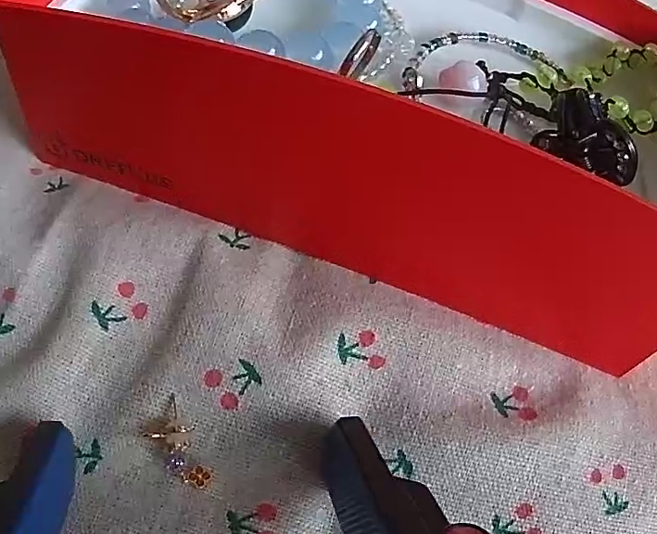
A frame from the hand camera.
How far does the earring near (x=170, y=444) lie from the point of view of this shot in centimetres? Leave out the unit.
11.2
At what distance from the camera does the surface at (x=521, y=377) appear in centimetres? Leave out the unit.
13.1
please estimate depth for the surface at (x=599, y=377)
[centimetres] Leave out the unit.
13.5
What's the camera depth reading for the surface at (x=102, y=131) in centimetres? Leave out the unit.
12.6
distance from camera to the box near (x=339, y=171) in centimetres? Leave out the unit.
11.5
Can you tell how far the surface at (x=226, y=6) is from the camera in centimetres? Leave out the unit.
12.3
